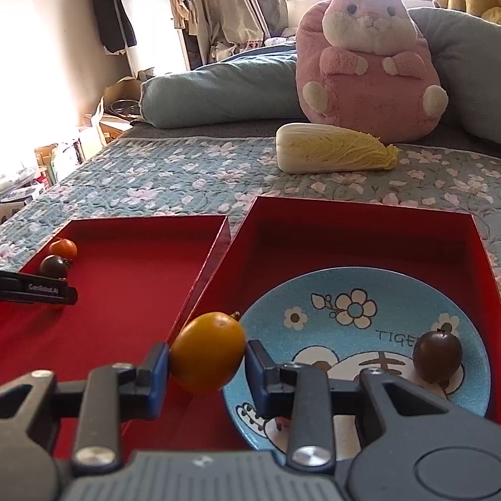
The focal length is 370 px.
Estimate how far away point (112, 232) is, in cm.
49.7
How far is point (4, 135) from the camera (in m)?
1.520
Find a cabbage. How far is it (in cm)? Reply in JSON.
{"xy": [335, 149], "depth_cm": 53.1}
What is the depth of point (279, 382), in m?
0.099
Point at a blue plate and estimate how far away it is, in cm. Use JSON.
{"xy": [358, 322], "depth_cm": 30.2}
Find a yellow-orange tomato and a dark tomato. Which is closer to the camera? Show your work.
Yellow-orange tomato: at (208, 359), depth ≈ 12.3 cm
Dark tomato: at (437, 355), depth ≈ 22.4 cm
Depths: 12.3 < 22.4
Closer to the camera: yellow-orange tomato
